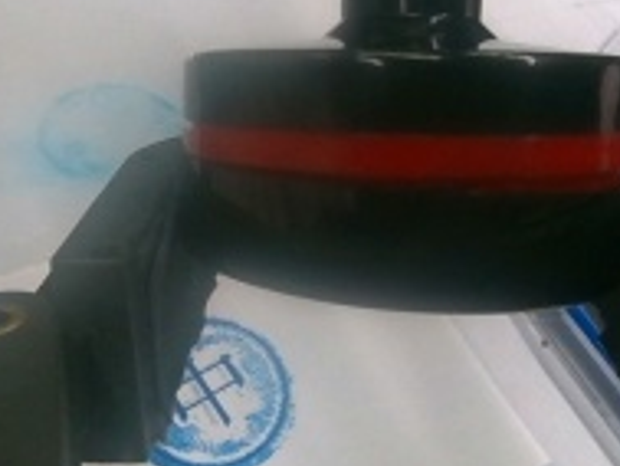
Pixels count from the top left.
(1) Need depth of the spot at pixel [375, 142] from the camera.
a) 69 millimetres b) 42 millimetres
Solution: a
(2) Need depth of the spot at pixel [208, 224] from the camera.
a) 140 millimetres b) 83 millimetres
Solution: b
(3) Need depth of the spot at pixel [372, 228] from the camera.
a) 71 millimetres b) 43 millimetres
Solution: a
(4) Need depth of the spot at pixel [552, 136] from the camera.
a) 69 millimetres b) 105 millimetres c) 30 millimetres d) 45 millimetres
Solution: a
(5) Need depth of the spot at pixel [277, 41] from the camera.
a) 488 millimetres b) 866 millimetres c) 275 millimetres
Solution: c
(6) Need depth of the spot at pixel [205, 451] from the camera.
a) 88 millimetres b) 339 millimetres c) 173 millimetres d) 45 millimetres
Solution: c
